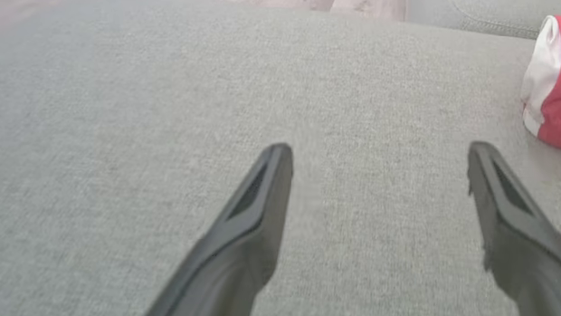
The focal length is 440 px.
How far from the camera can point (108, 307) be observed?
0.214 m

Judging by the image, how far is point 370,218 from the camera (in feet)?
0.778

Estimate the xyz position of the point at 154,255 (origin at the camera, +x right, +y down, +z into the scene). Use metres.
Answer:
(-0.058, 0.046, 0.229)

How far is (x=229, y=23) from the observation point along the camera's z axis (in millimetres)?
442

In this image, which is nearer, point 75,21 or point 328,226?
point 328,226

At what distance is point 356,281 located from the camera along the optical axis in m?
0.213

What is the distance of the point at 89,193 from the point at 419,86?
0.232 metres

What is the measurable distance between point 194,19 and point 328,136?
232mm

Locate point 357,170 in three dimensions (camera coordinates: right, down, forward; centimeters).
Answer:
(4.6, 0.8, 26.3)

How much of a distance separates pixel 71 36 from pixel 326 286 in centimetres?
32.6

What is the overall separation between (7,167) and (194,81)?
0.407 feet

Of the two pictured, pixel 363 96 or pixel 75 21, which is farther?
pixel 75 21

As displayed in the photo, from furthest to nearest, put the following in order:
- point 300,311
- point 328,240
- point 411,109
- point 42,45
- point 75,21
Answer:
point 75,21
point 42,45
point 411,109
point 328,240
point 300,311

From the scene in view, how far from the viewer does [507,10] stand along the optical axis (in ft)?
2.058

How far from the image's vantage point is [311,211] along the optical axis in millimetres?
243

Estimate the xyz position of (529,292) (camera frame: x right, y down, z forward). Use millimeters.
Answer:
(42, 23, 70)

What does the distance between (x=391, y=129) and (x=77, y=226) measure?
18.5 centimetres

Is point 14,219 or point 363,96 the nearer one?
point 14,219

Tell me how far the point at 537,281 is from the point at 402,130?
0.751 feet

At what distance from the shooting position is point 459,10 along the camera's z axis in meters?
0.665

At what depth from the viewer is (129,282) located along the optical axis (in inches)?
8.70

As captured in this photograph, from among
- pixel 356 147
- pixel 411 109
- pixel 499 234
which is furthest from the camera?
pixel 411 109

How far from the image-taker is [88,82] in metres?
0.344
